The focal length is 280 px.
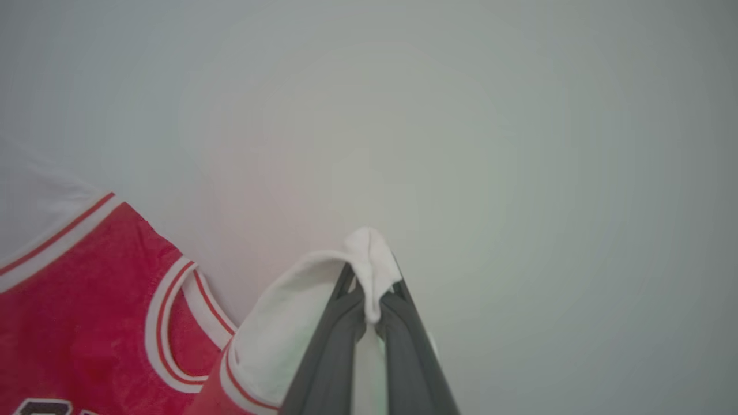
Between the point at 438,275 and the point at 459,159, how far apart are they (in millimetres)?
83

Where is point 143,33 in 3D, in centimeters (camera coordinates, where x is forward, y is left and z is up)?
(23.7, 19.5, 17.0)

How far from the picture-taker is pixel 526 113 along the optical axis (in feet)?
0.536

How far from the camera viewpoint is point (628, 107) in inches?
5.78

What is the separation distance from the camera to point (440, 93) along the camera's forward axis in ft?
0.576

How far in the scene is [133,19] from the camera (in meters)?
0.236

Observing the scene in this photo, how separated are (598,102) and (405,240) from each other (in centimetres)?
13.8

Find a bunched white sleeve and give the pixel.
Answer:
(288, 328)

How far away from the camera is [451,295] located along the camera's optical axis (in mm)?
211

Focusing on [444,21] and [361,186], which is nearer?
[444,21]

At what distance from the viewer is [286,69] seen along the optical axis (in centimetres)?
20.3

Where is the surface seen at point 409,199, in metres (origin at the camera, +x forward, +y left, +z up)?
(0.199, -0.028, 0.021)

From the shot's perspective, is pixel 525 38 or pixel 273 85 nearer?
pixel 525 38

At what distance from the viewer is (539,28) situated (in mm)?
152

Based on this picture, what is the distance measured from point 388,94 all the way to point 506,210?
10.6 cm

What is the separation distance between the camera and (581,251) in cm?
17.3

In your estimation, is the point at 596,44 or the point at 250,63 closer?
the point at 596,44

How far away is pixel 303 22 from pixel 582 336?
0.283 metres
